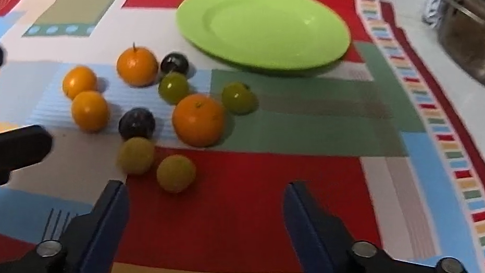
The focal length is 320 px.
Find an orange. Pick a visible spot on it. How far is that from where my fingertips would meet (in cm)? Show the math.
Where the fingertips would meet: at (208, 187), depth: about 12.9 cm
Orange: at (196, 115), depth: about 23.8 cm
Forward = object depth - fingertip depth = 23.8 - 12.9 = 10.9 cm
Right of the fingertips: about -0.8 cm
Down from the fingertips: about -2.4 cm
Straight-line distance = sqrt(forward^2 + right^2 + down^2) = sqrt(10.9^2 + (-0.8)^2 + (-2.4)^2) = 11.2 cm
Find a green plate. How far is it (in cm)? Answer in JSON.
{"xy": [254, 26], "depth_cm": 40.0}
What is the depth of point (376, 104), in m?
0.301
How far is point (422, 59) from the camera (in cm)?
38.2
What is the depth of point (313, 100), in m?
0.301
